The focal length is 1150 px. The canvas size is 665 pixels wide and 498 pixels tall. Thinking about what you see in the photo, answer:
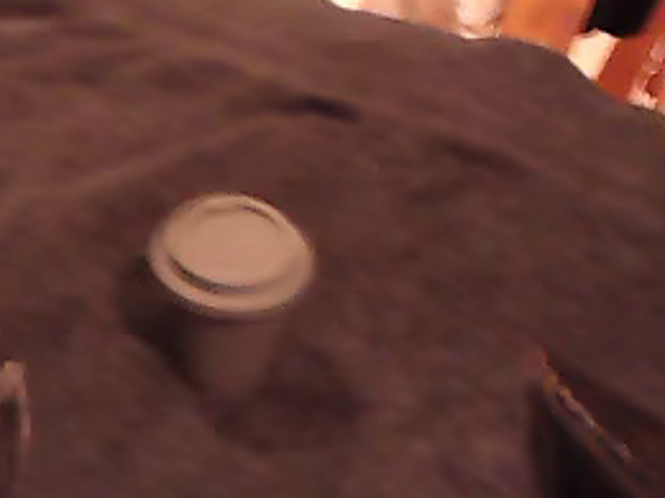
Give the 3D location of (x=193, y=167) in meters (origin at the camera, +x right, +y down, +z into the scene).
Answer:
(-0.041, -0.024, 0.337)

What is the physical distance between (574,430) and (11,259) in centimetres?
21.7

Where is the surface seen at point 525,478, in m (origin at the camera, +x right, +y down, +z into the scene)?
(0.042, 0.051, 0.269)

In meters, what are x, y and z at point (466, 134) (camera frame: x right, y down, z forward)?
(0.042, -0.036, 0.363)

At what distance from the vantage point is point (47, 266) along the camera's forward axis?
300mm

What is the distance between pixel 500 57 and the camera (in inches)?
15.69

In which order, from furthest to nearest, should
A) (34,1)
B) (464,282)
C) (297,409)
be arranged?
(34,1) > (464,282) > (297,409)

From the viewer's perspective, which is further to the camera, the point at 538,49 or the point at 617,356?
the point at 538,49

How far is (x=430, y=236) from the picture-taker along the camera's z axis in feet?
1.08

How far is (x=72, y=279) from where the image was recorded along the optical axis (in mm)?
298

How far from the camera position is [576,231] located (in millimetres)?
336

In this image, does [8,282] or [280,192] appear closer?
[8,282]

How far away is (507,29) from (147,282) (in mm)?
316

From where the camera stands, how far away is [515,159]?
1.170 feet

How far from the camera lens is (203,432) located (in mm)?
269

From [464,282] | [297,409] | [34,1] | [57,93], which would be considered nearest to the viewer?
[297,409]

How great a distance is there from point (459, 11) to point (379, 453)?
336 millimetres

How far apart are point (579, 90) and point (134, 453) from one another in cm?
20.3

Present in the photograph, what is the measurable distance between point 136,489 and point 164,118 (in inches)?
5.58

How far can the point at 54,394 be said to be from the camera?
0.889 ft

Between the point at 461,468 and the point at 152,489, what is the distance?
0.07 metres

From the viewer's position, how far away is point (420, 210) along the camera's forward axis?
336mm
